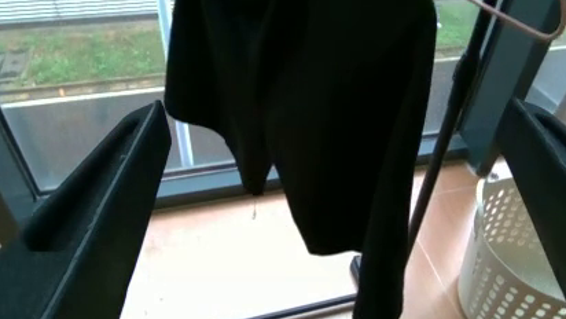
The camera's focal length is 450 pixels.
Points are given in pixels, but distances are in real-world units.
distance from pixel (361, 65) to pixel (359, 32) is roughly 35 mm
The straight-line distance between pixel (458, 47) and pixel (346, 11) is 1015 mm.
From the viewpoint of this photo, pixel (361, 65) is 468 mm away.
